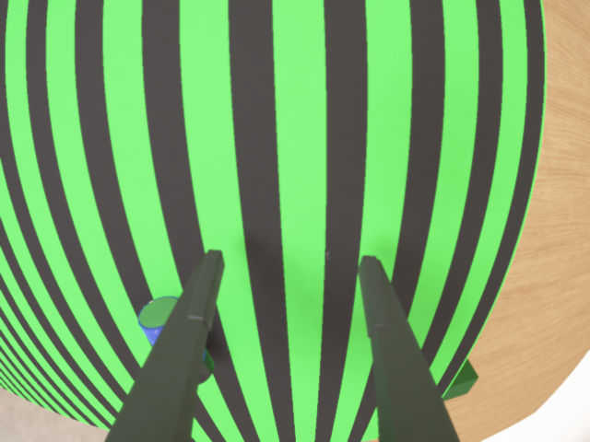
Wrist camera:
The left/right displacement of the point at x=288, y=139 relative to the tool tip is 0.2 cm left.
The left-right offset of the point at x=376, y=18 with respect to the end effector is 3.3 cm right.
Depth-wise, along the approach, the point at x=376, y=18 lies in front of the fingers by 4.8 cm.
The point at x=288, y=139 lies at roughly 10.7 cm from the camera.
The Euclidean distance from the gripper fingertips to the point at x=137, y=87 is 9.6 cm.
